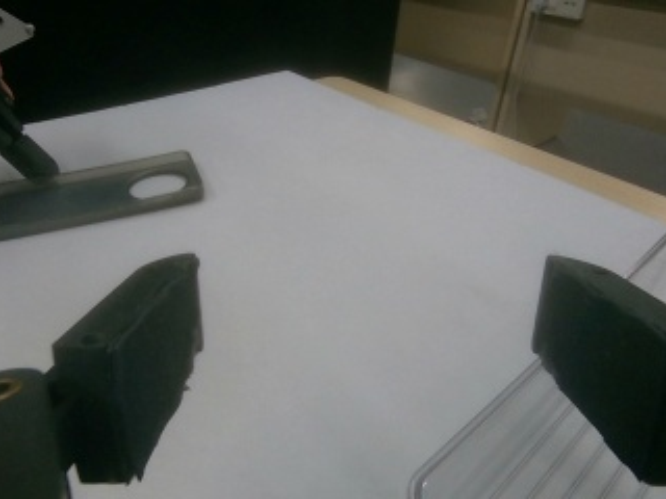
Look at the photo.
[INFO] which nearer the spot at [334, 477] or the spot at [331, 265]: the spot at [334, 477]
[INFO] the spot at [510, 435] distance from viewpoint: 22.2cm
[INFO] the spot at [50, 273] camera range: 30.4cm
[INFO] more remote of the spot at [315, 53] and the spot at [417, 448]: the spot at [315, 53]
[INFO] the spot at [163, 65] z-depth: 114.6cm
